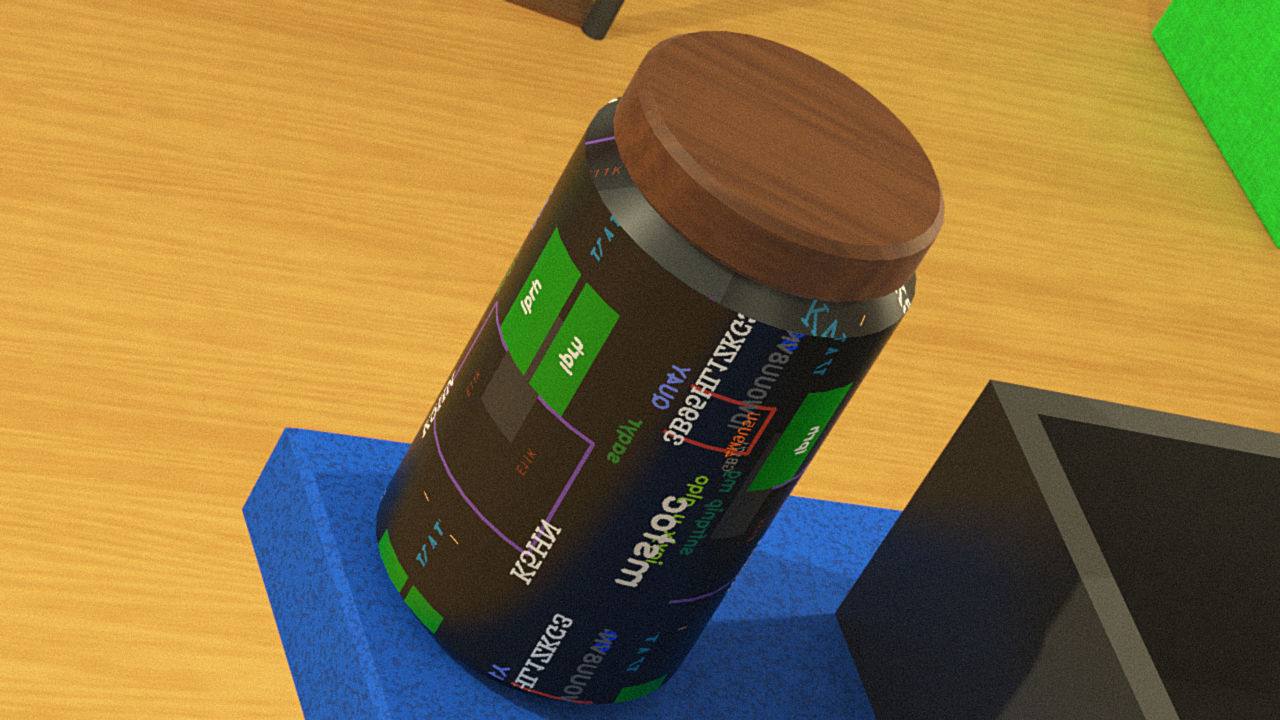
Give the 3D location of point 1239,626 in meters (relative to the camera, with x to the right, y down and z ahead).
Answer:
(0.142, 0.063, 0.923)

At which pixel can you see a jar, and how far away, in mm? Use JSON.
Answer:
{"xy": [658, 367], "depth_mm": 769}

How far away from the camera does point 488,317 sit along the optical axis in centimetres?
80.6

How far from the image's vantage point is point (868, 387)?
2642 millimetres

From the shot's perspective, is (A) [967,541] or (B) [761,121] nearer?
(B) [761,121]

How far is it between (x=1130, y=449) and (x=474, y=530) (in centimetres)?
15.8

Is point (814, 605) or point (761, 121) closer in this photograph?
point (761, 121)

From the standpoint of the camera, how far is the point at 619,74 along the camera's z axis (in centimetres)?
280.2

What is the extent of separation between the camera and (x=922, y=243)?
0.771 meters

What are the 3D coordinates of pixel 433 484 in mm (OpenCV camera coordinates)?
(-43, 26, 814)

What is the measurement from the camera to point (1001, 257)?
2.848 meters

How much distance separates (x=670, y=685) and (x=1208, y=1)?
2376mm

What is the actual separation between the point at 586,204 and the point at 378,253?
5.714 feet

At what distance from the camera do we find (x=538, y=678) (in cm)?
81.6

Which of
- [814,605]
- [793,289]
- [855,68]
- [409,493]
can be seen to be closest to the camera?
[793,289]

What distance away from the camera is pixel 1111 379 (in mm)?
2789

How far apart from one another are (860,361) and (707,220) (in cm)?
4.9

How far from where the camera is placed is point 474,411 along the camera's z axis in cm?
80.2
